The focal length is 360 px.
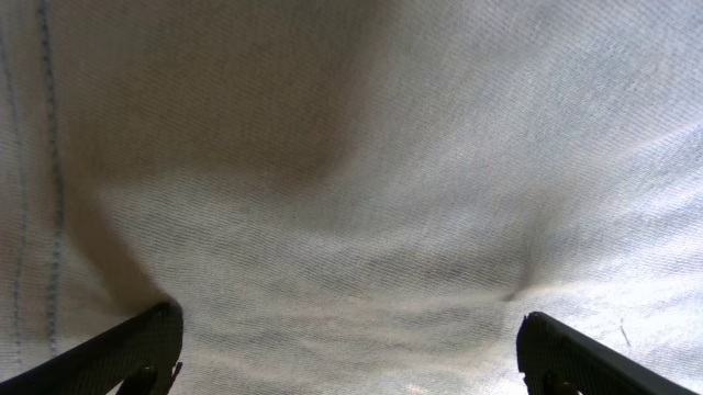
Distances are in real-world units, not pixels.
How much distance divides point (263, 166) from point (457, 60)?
0.047 metres

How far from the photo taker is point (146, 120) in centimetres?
7.3

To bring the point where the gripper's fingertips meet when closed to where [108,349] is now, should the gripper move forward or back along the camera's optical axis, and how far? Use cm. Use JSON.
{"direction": "back", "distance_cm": 2.7}

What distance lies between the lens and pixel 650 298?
110 millimetres

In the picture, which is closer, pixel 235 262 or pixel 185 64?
pixel 185 64

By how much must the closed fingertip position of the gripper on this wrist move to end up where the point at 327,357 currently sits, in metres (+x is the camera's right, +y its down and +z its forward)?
(-0.007, 0.016, 0.017)

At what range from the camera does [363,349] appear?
11.1cm

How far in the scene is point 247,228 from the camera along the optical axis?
8.7cm

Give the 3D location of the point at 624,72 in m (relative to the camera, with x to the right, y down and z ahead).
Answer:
(0.058, -0.027, 0.075)

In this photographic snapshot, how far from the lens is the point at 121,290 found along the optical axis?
93mm

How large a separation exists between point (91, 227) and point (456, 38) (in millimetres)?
92

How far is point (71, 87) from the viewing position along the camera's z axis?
6.9 centimetres

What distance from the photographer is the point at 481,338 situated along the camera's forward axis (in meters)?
0.113

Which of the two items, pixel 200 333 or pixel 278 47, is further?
pixel 200 333

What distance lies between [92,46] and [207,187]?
3.4cm

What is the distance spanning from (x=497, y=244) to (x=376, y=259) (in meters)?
0.033

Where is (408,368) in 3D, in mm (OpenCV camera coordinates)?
(18, 56, 117)

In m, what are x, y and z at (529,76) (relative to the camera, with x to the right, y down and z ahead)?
(0.037, -0.026, 0.074)

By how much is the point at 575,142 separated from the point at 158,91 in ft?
0.299

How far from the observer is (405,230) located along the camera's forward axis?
0.091 m

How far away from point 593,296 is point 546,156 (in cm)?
5.5

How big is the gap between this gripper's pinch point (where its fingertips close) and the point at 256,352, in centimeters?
3.4

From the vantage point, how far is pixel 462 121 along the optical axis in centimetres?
7.8

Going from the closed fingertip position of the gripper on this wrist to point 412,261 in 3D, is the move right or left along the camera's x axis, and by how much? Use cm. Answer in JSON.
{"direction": "right", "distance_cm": 1.7}

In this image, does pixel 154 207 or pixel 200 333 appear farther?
pixel 200 333
